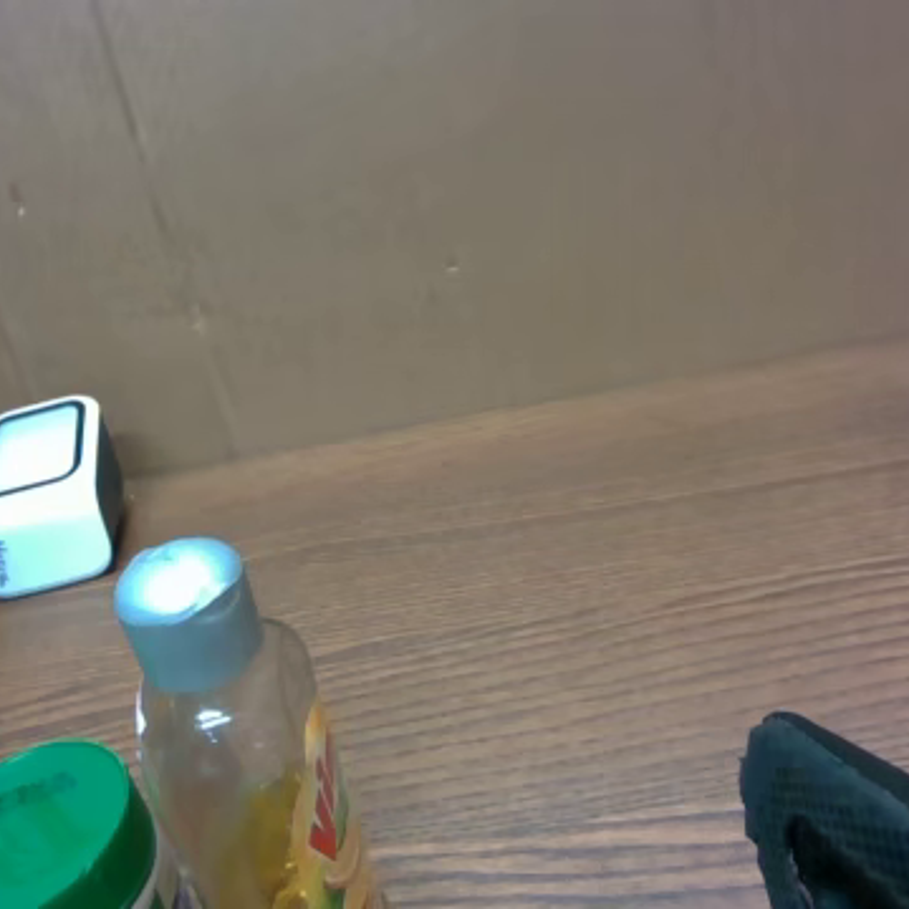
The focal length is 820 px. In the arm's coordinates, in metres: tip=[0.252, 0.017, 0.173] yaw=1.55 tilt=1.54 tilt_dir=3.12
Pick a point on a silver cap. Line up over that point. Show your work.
Silver cap: pixel (185, 602)
Where the gripper would land: below the image
Offset right in the image ~ -0.045 m
Offset up in the image ~ 0.079 m
Image right, in the arm's axes = (cos(yaw), sin(yaw)) = (cos(1.55), sin(1.55)) = (0.021, 1.000)
Image up, in the arm's axes = (-sin(yaw), cos(yaw)) = (-1.000, 0.021)
Move = offset right * image right + offset up * image up = -0.045 * (0.021, 1.000) + 0.079 * (-1.000, 0.021) = (-0.080, -0.043) m
New position = tip + move = (0.252, 0.017) + (-0.080, -0.043) = (0.172, -0.026) m
Length of the move = sqrt((-0.080)**2 + (-0.043)**2) = 0.091 m
Already lined up (within 0.02 m)? 0.091 >= 0.02, so no
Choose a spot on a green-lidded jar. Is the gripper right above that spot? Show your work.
Green-lidded jar: pixel (44, 837)
Where the gripper would land: below the image
Offset right in the image ~ -0.116 m
Offset up in the image ~ 0.092 m
Image right, in the arm's axes = (cos(yaw), sin(yaw)) = (cos(1.55), sin(1.55)) = (0.021, 1.000)
Image up, in the arm's axes = (-sin(yaw), cos(yaw)) = (-1.000, 0.021)
Move = offset right * image right + offset up * image up = -0.116 * (0.021, 1.000) + 0.092 * (-1.000, 0.021) = (-0.094, -0.114) m
New position = tip + move = (0.252, 0.017) + (-0.094, -0.114) = (0.158, -0.097) m
Length of the move = sqrt((-0.094)**2 + (-0.114)**2) = 0.148 m
Lined up (within 0.02 m)? 0.148 >= 0.02, so no
